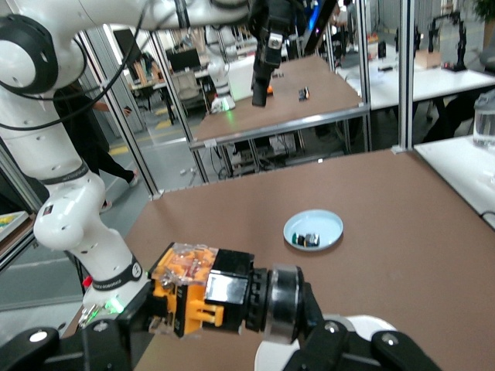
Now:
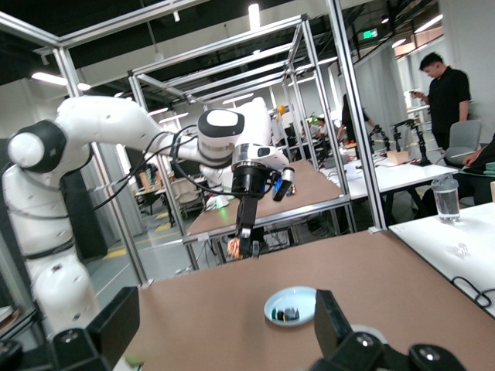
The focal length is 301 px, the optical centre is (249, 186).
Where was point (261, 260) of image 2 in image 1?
[275, 175]
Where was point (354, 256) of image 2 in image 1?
[376, 179]
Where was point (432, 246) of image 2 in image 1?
[462, 174]
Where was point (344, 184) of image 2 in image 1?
[366, 91]
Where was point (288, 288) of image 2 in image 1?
[308, 211]
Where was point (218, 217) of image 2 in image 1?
[225, 122]
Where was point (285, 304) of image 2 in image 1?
[305, 229]
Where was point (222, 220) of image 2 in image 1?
[229, 126]
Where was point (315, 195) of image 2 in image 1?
[330, 101]
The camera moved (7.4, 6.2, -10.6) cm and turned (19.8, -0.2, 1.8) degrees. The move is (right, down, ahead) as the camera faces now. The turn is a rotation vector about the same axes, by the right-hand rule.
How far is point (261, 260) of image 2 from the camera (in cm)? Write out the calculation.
In image 1: (275, 175)
Lens distortion: small
With the camera's turn undone = (275, 175) rotated by (-19.8, 0.2, -1.8) degrees = (279, 281)
Parallax in y = 281 - 260 = 21 px
Pixels from centre = 281 - 186 = 95 px
Depth = (focal length · move down - pixels from centre · move ahead) / parallax = (301 · 6.2 - 95 · (-10.6)) / 21 = (1866.2 - (-1007)) / 21 = 2873.2 / 21 = 136.8 cm
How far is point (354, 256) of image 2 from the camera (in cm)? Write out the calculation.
In image 1: (376, 179)
Lens distortion: small
With the camera's turn undone = (376, 179) rotated by (-19.8, 0.2, -1.8) degrees = (385, 282)
Parallax in x = 385 - 354 = 31 px
Pixels from centre = 385 - 249 = 136 px
Depth = (focal length · move right - pixels from centre · move ahead) / parallax = (301 · 7.4 - 136 · (-10.6)) / 31 = (2227.4 - (-1441.6)) / 31 = 3669 / 31 = 118.4 cm
